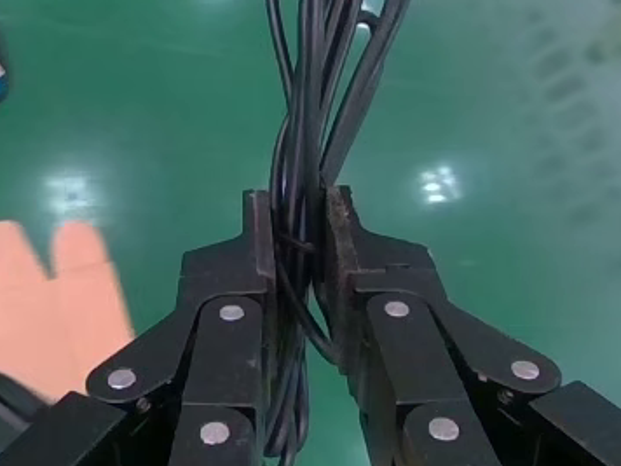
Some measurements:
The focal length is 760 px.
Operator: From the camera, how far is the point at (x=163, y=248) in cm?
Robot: 66.7
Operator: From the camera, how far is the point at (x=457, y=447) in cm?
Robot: 8.8
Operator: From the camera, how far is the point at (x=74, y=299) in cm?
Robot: 53.4
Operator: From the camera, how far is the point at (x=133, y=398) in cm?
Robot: 9.6
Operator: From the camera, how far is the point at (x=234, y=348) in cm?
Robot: 10.5
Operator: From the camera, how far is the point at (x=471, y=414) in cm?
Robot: 9.3
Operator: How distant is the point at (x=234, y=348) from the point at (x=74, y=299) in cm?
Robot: 45.8
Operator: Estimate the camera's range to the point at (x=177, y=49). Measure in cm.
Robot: 78.9
